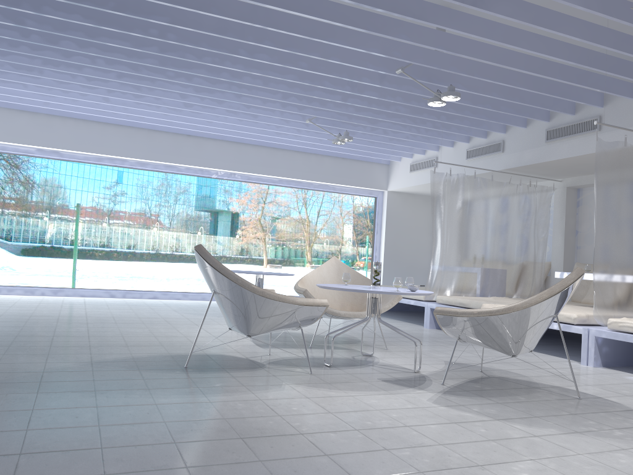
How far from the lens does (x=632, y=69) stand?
4774mm

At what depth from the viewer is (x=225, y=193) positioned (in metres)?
10.1

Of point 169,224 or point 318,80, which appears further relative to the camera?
point 169,224

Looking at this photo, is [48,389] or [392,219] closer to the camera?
[48,389]

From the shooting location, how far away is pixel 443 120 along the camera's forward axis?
21.4 ft

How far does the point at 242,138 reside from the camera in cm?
843

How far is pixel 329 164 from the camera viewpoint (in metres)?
9.04

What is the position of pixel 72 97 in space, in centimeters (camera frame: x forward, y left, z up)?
(652, 291, 166)

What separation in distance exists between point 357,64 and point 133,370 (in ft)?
10.6

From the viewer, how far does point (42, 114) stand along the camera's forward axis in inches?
290

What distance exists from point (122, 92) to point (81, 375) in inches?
171

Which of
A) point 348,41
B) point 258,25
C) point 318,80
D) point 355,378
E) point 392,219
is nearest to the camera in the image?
point 355,378

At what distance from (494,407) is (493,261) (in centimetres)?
428

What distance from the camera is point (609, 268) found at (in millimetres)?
4519

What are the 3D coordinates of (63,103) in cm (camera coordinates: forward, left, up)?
(680, 314, 166)

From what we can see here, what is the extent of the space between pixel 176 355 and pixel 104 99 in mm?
4164

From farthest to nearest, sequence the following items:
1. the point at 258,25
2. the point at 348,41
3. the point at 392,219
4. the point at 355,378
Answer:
the point at 392,219, the point at 348,41, the point at 258,25, the point at 355,378

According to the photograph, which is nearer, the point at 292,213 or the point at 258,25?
the point at 258,25

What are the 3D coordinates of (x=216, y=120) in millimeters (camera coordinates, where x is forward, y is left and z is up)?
(7209, 1313, 1541)

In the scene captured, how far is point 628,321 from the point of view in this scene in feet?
13.5

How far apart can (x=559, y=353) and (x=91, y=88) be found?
568 cm

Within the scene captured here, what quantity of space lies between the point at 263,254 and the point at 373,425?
8.16 meters

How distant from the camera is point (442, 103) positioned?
5.16 meters
